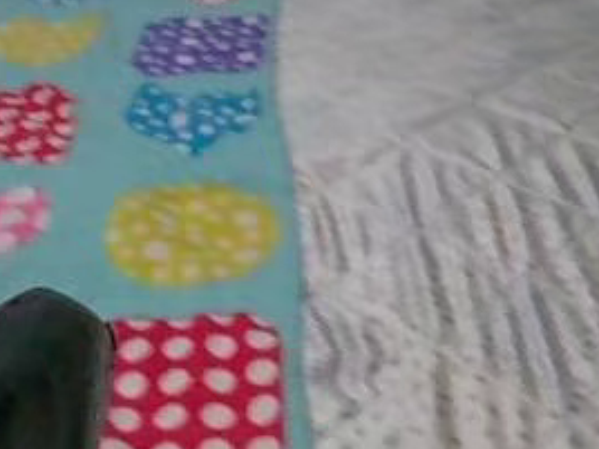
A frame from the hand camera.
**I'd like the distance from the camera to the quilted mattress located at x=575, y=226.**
68.0 cm

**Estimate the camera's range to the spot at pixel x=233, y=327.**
59.8 cm

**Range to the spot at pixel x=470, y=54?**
92.3 cm

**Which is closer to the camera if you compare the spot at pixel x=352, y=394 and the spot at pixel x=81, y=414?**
The spot at pixel x=81, y=414

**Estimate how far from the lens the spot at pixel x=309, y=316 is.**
61.0 cm

